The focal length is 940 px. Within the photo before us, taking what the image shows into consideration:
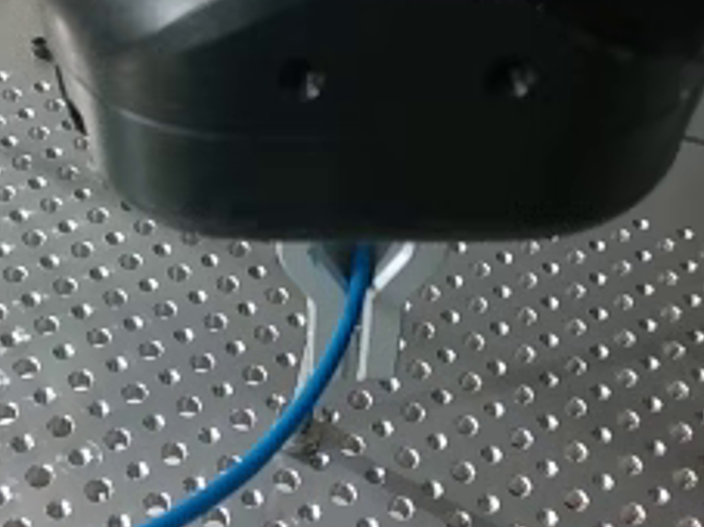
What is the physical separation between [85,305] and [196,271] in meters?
0.046

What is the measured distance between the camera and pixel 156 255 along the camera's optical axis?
1.231ft

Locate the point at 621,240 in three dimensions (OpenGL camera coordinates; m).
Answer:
(0.119, 0.010, -0.429)

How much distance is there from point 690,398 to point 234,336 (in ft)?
0.584

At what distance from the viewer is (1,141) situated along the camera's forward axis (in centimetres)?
40.3

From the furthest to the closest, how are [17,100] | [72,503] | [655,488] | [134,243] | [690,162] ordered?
[690,162], [17,100], [134,243], [655,488], [72,503]

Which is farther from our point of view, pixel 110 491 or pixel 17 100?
pixel 17 100

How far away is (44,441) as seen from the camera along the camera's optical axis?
31.1 centimetres

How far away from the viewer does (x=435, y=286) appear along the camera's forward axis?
0.392 metres

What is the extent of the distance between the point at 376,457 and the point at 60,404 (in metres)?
0.113

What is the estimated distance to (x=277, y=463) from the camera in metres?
0.323

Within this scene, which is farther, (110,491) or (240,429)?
(240,429)

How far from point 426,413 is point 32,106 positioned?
0.739ft

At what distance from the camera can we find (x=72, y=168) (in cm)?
40.0

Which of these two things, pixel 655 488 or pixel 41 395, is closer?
pixel 41 395

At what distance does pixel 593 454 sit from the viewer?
13.76 inches

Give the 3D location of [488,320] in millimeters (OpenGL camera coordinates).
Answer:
(55, -23, -383)

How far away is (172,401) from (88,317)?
0.049 m

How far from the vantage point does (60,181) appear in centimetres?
39.3

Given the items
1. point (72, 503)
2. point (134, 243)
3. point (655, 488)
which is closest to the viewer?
point (72, 503)

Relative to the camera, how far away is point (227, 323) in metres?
0.359

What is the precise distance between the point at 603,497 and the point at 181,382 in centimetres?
15.5

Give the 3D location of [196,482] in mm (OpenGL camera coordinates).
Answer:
(-52, -74, -312)
